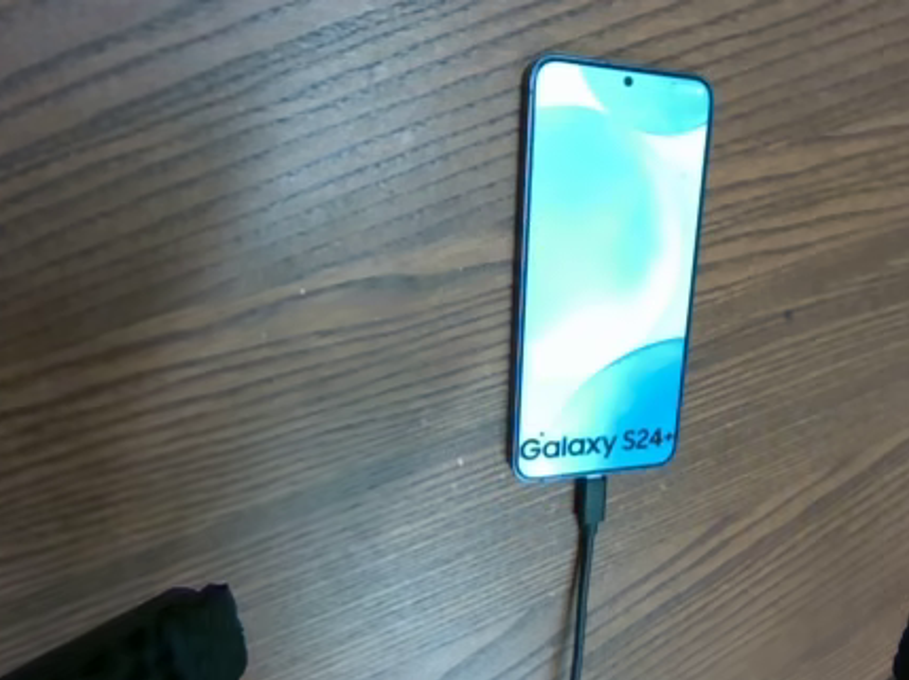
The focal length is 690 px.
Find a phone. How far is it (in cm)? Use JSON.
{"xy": [617, 117], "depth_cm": 24.9}
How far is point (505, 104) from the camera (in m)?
0.241
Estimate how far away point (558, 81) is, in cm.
23.8
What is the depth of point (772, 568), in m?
0.357
